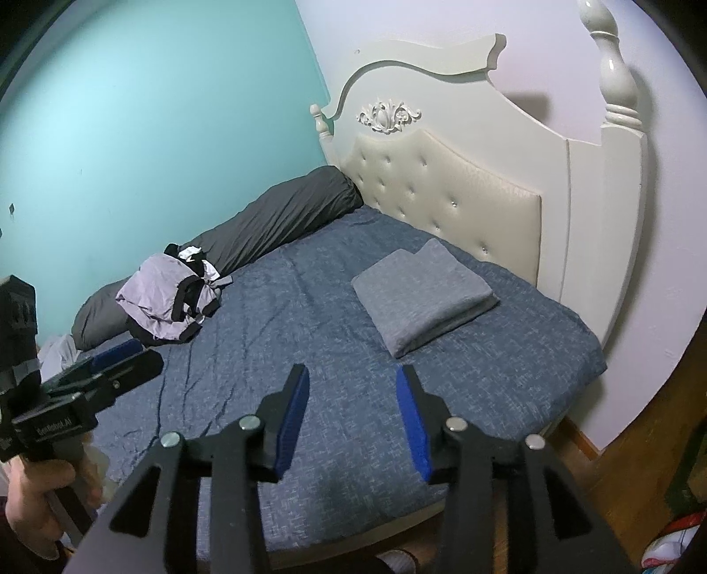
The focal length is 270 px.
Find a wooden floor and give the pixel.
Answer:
[641,464]

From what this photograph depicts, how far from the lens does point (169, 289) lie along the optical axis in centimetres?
85.8

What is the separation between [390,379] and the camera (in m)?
0.463

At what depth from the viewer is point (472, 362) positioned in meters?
0.416

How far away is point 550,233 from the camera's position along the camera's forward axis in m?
0.392

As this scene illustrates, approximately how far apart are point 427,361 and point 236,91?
4.994 ft

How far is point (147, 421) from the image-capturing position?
1.795 ft

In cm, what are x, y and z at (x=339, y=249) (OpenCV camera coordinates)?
(-5.0, -19.2, 96.8)

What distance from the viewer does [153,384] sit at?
664 mm

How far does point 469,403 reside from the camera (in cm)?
36.6

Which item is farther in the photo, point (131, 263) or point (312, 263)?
point (131, 263)

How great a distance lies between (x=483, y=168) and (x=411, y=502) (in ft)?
2.021

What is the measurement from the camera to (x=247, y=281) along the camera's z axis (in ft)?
3.362

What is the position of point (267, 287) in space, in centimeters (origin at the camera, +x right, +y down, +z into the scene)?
(-30.7, -5.4, 93.0)

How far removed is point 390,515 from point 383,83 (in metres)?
0.959

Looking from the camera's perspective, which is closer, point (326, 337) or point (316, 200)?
point (326, 337)

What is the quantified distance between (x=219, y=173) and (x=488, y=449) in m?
1.547

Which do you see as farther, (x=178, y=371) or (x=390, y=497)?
(x=178, y=371)
